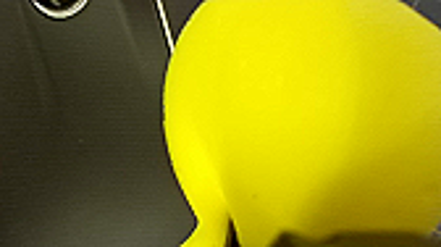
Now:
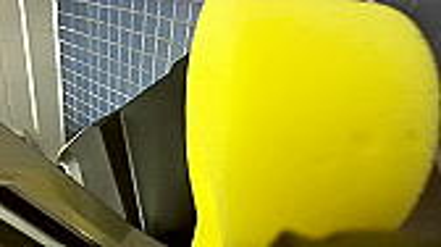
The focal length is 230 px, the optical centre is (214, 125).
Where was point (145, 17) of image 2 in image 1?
out of view
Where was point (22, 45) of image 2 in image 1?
out of view
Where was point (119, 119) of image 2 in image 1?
out of view
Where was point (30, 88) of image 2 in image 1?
out of view
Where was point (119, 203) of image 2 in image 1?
out of view
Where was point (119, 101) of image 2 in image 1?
out of view
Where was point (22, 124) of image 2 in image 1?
out of view
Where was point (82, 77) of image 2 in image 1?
out of view
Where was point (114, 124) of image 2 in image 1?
out of view
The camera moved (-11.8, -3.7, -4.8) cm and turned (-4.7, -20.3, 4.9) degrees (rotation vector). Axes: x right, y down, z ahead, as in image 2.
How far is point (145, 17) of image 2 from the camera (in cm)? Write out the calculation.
In image 1: out of view, so can't triangulate
Depth by eye ≈ 64.6 cm
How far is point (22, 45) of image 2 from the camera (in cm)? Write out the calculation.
In image 1: out of view, so can't triangulate
Depth by eye ≈ 82.3 cm
